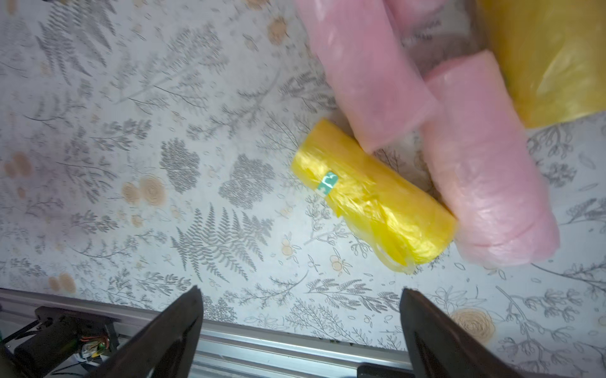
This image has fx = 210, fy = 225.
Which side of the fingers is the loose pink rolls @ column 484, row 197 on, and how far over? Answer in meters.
0.126 meters to the right
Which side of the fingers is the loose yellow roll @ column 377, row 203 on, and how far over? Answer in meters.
0.059 meters to the right
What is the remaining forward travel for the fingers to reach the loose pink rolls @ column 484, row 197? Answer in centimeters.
6.5 centimeters
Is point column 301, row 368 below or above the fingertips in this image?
below
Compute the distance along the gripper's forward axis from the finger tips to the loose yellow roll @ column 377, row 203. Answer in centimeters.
7.9 centimeters
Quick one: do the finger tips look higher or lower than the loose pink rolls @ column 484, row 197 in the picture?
lower
